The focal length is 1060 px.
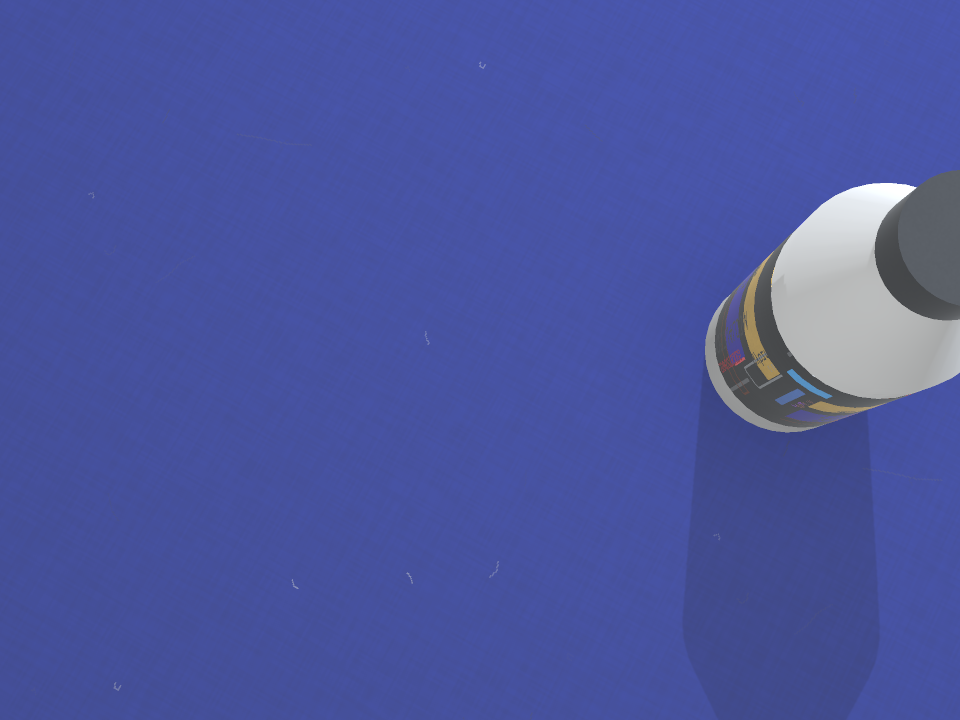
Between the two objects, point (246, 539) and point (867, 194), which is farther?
point (246, 539)

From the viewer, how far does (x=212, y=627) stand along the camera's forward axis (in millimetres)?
337

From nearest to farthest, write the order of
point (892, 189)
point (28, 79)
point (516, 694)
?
point (892, 189) < point (516, 694) < point (28, 79)

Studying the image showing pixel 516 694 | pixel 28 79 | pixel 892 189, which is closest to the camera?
pixel 892 189

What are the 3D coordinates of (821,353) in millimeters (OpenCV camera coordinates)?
(83, -2, 258)

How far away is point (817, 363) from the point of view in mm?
263

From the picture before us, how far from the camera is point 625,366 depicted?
35.3 cm

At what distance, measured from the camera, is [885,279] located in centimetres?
23.3

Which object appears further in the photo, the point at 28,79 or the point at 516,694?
the point at 28,79

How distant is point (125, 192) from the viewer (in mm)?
362

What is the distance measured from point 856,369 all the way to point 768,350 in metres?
0.04

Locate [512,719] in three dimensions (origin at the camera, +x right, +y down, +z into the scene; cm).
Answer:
(1.0, 11.3, 33.3)

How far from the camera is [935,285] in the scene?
0.22m

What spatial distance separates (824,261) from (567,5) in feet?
0.55

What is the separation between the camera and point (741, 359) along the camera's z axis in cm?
31.2

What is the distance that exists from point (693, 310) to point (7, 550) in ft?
0.78

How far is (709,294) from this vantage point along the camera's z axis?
35.7cm

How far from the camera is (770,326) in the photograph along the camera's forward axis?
0.28 m

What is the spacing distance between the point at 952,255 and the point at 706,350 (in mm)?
133

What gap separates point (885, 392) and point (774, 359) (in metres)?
0.03

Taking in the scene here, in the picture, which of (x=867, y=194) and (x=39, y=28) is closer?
(x=867, y=194)

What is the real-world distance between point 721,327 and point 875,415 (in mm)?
65

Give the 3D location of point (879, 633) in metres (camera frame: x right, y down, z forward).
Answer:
(0.128, 0.087, 0.338)
